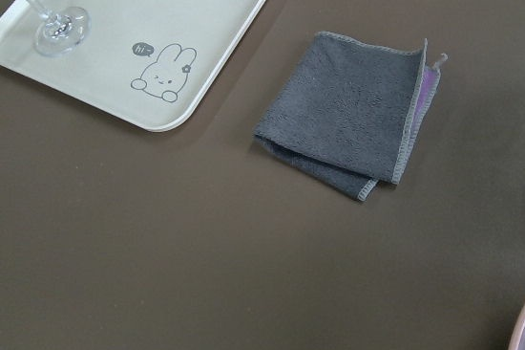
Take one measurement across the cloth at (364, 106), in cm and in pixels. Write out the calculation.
Physical span ≈ 12.1 cm
Edge pixels: (295, 69), (416, 134)
Span in pixels = √((416 − 295)² + (134 − 69)²) = 137 px
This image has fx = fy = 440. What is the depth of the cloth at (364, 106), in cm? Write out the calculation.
Distance from the camera = focal length × physical span / span in pixels = 440 × 12.1 / 137 = 38.9 cm
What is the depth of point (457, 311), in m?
0.298
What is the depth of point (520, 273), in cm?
30.0
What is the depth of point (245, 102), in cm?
40.9
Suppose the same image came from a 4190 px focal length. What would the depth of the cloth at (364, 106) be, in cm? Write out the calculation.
Distance from the camera = focal length × physical span / span in pixels = 4190 × 12.1 / 137 = 370.1 cm
